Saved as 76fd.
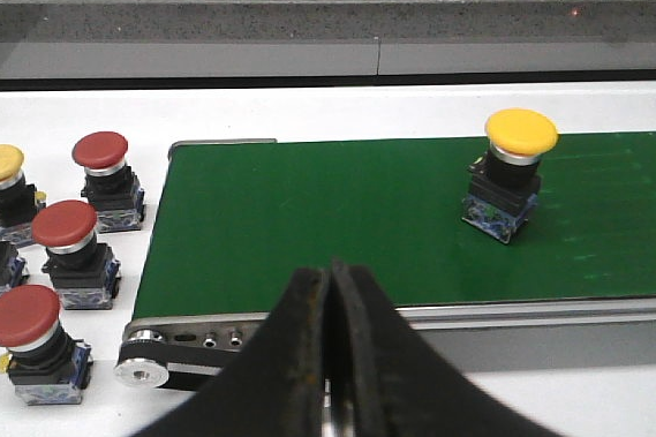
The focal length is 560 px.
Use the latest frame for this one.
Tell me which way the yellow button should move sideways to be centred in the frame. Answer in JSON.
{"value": "left"}
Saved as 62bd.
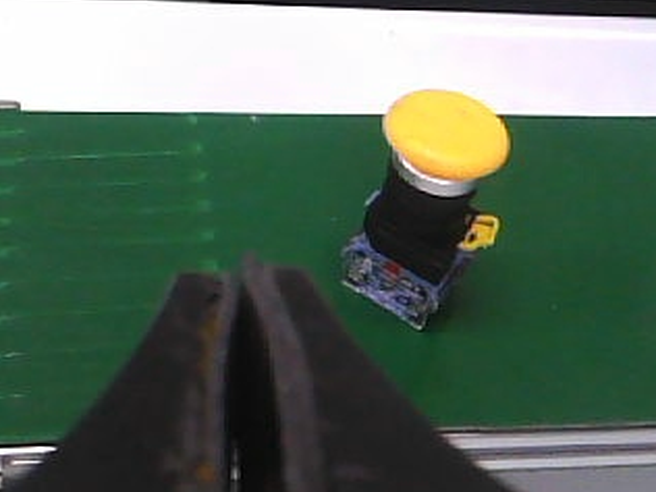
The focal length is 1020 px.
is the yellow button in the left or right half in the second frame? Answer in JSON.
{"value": "right"}
